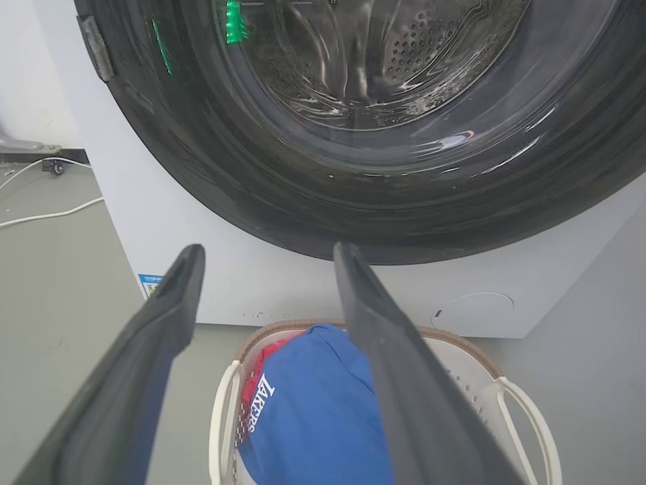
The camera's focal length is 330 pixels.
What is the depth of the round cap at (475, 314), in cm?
49.5
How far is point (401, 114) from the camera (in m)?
0.34
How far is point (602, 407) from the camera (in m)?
0.46
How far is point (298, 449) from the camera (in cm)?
33.3
